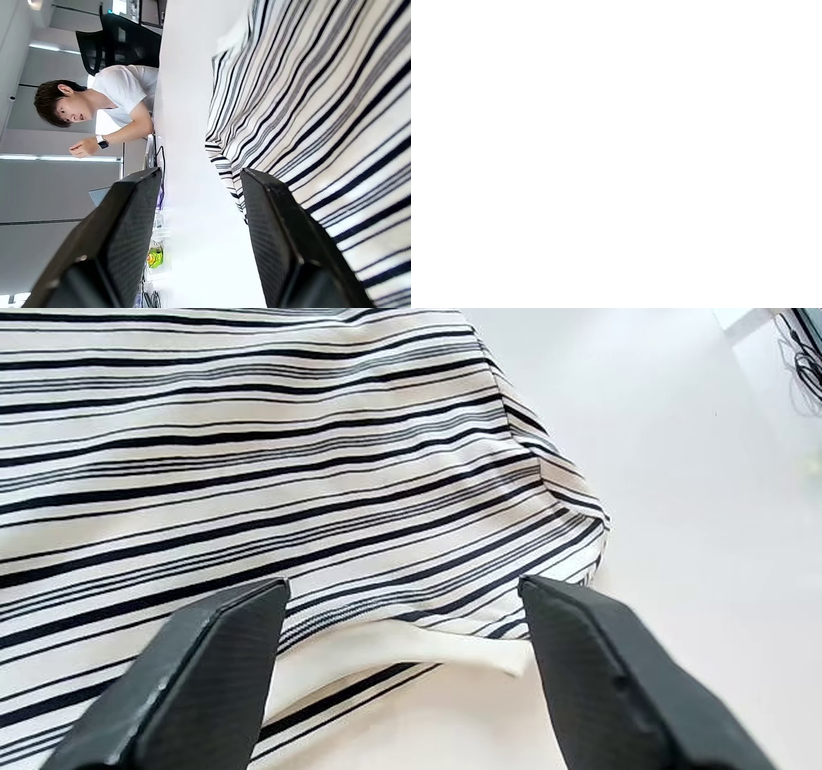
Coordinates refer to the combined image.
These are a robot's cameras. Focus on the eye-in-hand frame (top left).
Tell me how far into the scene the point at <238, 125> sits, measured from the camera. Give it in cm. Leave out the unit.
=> 23.0
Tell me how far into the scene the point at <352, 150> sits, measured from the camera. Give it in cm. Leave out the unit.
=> 11.2
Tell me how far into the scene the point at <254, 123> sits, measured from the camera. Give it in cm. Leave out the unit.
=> 20.0
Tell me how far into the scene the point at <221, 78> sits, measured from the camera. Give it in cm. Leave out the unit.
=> 27.1
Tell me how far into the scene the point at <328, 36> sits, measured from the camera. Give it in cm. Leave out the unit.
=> 12.7
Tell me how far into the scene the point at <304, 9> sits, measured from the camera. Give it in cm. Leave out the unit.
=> 14.3
